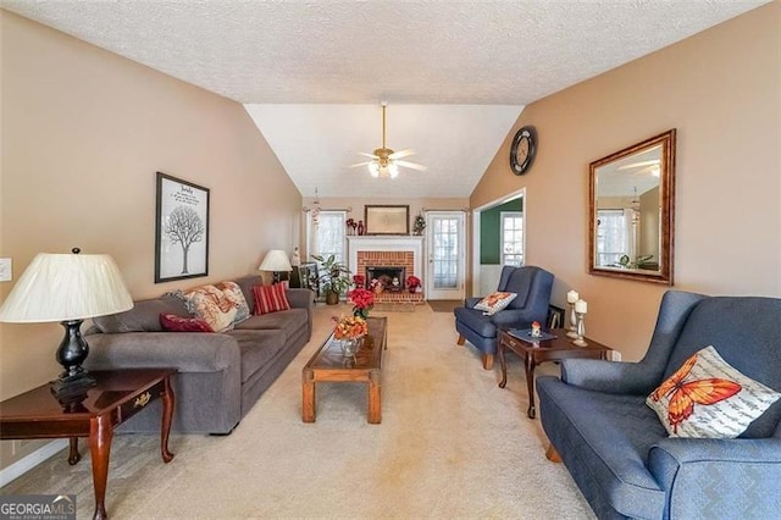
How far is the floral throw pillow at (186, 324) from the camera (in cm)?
243.2
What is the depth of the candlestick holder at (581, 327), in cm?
268.8
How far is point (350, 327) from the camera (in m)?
2.69
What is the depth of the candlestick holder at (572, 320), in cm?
285.3
